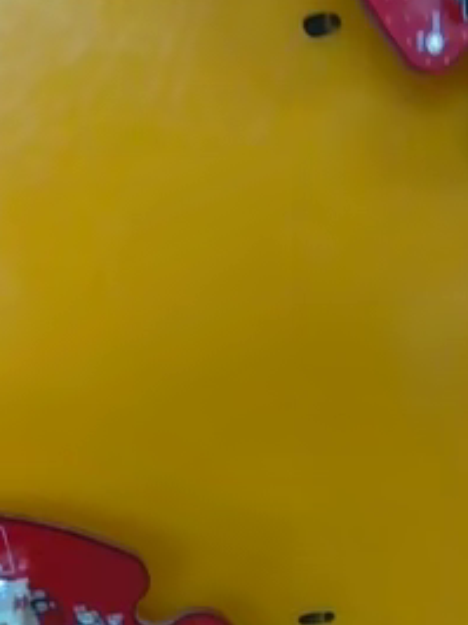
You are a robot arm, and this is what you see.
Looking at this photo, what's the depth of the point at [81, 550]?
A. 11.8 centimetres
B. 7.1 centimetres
A
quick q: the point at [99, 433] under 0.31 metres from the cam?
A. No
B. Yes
B
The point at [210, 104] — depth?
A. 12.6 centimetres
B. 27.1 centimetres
A
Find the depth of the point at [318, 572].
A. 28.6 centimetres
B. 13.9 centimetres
B
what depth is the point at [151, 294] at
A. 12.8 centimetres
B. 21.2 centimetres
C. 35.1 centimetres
A
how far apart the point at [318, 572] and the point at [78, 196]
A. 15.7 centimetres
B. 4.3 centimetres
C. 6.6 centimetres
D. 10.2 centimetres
C
